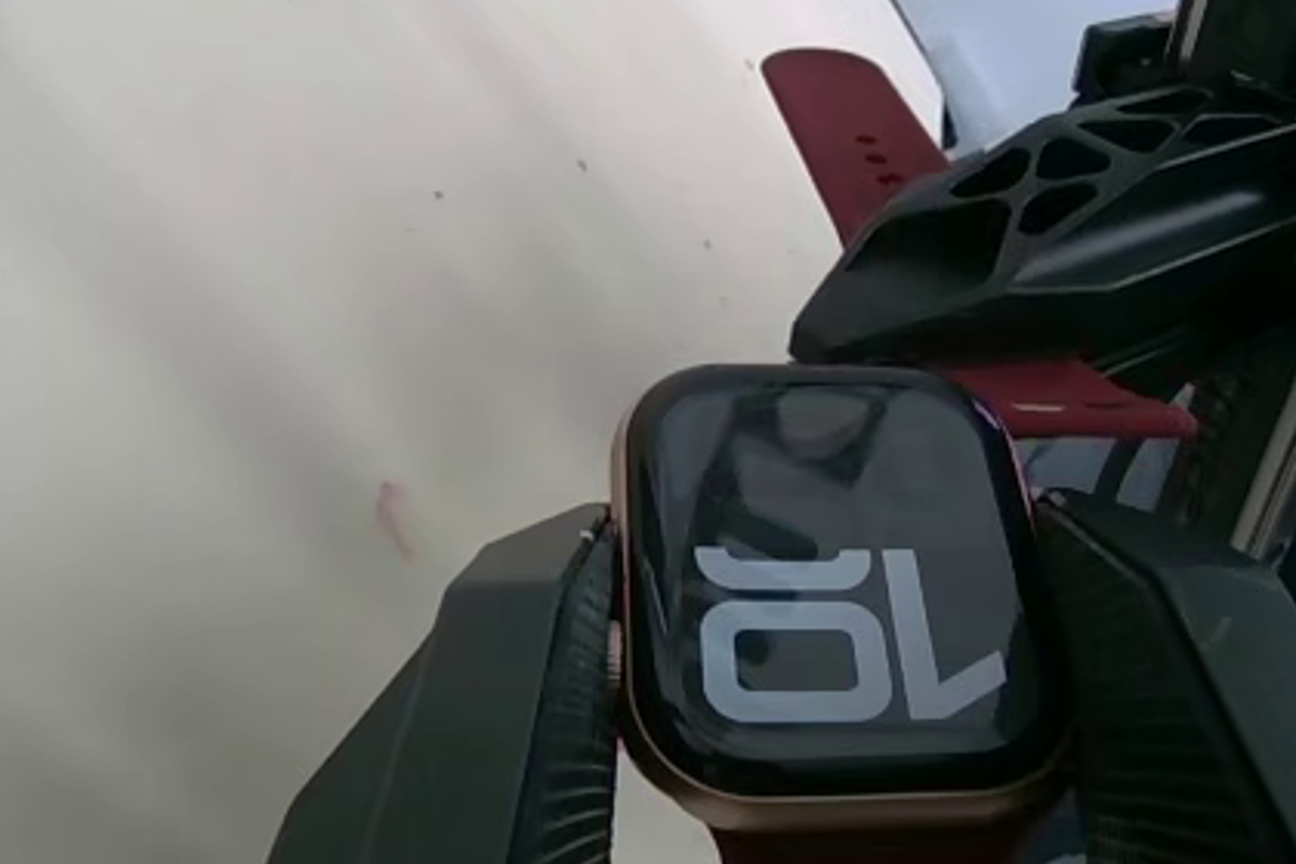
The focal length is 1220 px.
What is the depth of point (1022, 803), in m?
0.084
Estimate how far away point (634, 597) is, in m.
0.092
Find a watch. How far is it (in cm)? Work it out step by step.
Position in the image: (840, 674)
Opposite edges: (644, 768), (1066, 757)
Size in pixels = √((1066 - 644)² + (768 - 757)²) = 422 px
True size ≈ 3.0 cm
Distance = focal length × true size / size in pixels = 1220 × 3.0 / 422 = 8.7 cm
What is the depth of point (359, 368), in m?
0.158
